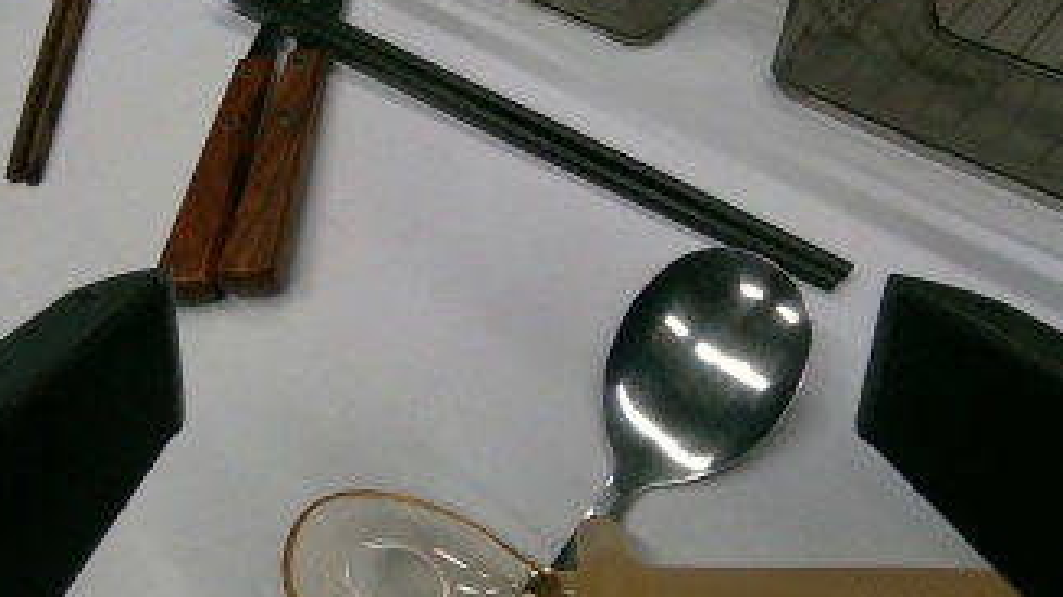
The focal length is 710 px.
Query: Teleop here, how wide is the metal spoon at 712,340 so I can set the jaws?
Result: about 0.034 m
Query: Between the metal spoon at 712,340 and the beige handle at 630,595, which is further from where the shot was taken?
Result: the metal spoon
